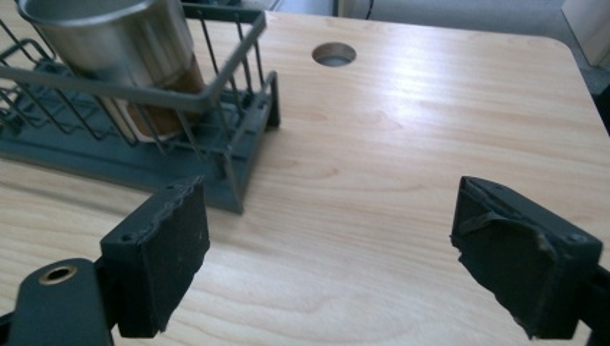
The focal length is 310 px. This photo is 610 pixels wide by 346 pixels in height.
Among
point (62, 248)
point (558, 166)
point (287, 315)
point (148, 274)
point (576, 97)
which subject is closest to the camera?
point (148, 274)

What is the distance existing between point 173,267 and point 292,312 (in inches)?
5.05

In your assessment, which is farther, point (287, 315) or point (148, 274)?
point (287, 315)

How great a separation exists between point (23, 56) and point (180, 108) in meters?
0.368

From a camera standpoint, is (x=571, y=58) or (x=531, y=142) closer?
(x=531, y=142)

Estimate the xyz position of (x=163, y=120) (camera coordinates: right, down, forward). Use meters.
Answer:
(-0.088, -0.033, 0.195)

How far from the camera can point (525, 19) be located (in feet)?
5.595

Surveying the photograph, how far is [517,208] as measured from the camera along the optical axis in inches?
2.86

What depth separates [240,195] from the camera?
22.6 centimetres

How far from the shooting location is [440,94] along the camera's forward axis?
0.990ft

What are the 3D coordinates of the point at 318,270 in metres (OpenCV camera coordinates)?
(0.009, 0.062, 0.200)

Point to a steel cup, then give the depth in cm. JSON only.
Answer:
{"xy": [114, 51], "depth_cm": 15.4}

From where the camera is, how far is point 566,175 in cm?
23.8

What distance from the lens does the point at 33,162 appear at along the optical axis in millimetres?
257

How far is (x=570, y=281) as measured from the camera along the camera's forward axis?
0.060 meters

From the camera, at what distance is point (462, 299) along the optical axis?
7.33 inches

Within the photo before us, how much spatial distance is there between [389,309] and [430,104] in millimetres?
194

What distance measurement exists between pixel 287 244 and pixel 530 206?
158 millimetres

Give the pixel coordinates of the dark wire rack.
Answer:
[236, 183]
